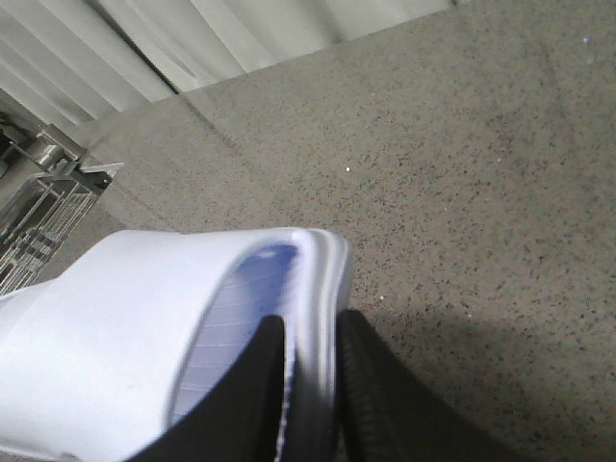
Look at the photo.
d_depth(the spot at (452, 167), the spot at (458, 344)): 93 mm
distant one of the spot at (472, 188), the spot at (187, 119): the spot at (187, 119)
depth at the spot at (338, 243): 139 mm
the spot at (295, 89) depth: 623 mm
